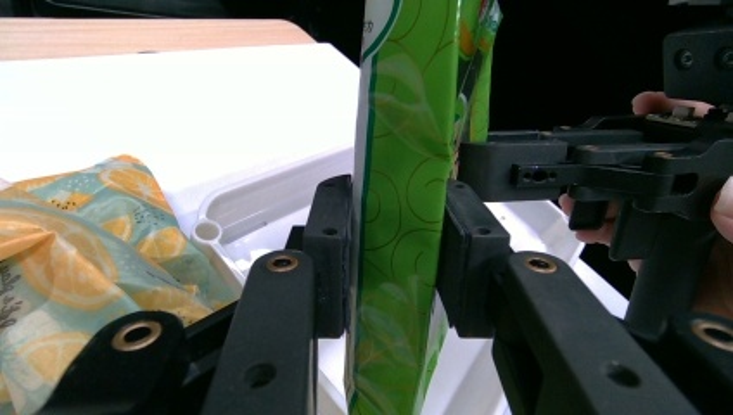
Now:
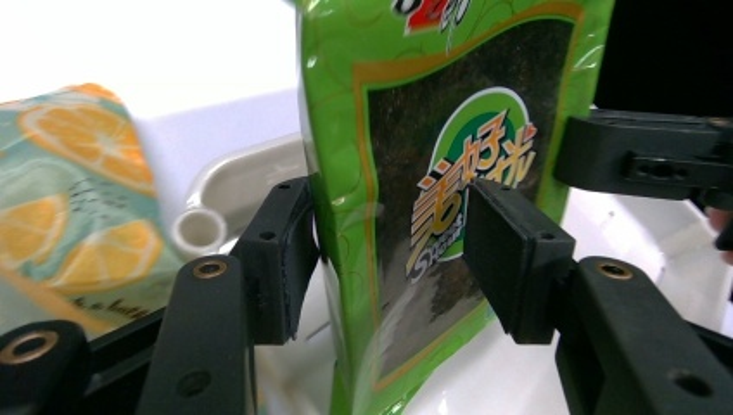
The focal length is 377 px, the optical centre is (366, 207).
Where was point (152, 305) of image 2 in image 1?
[183, 276]
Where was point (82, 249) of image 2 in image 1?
[144, 242]
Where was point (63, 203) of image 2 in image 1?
[130, 219]
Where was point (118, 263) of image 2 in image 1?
[164, 249]
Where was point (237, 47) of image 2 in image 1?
[216, 123]
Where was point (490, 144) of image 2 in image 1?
hidden
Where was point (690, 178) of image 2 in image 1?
moved
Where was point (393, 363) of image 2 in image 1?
hidden
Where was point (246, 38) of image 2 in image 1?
[221, 116]
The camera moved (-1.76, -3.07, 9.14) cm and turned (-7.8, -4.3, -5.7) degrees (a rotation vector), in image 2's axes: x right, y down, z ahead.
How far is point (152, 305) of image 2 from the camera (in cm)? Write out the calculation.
Same point in image 1: (183, 276)
Lens distortion: small
Corrected for the turn = (183, 276) rotated by (7.8, 4.3, 5.7) degrees = (216, 206)
Parallax in y = 206 − 305 = -99 px
Pixels from centre = 206 − 207 = -1 px
Depth = (focal length × move down − pixels from centre × move ahead) ÷ parallax = (377 × (-3.07) − (-1) × 9.14) ÷ (-99) = (-1157.39 − (-9.14)) ÷ (-99) = -1148.25 ÷ (-99) = 11.6 cm
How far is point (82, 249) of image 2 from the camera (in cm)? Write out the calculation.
Same point in image 1: (144, 242)
Lens distortion: small
Corrected for the turn = (144, 242) rotated by (7.8, 4.3, 5.7) degrees = (181, 170)
Parallax in x = 181 − 82 = 99 px
Pixels from centre = 181 − 366 = -185 px
Depth = (focal length × move right − pixels from centre × move ahead) ÷ parallax = (377 × (-1.76) − (-185) × 9.14) ÷ 99 = (-663.52 − (-1690.9)) ÷ 99 = 1027.38 ÷ 99 = 10.4 cm
